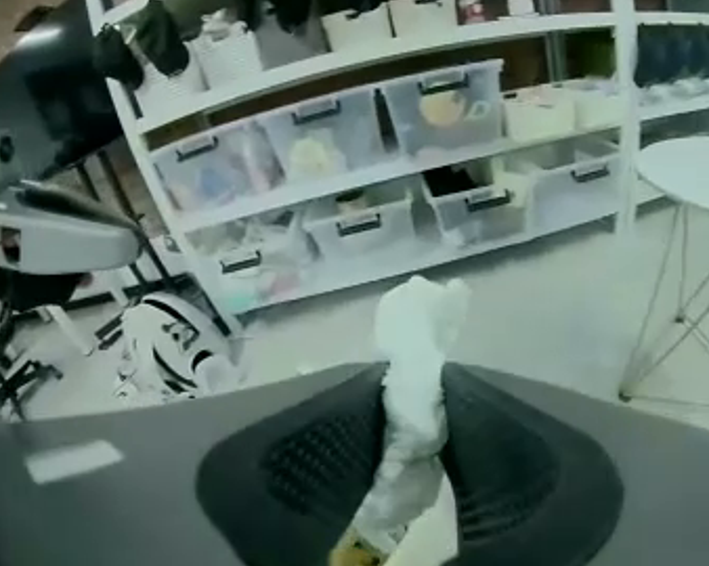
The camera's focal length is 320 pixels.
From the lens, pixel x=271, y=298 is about 1.370 meters away.
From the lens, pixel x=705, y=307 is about 0.729 meters away.
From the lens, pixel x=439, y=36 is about 0.798 meters away.
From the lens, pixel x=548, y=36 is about 1.124 meters away.
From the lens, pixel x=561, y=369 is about 0.882 meters away.
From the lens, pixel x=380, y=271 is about 1.347 meters away.
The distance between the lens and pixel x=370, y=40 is 0.907 meters.
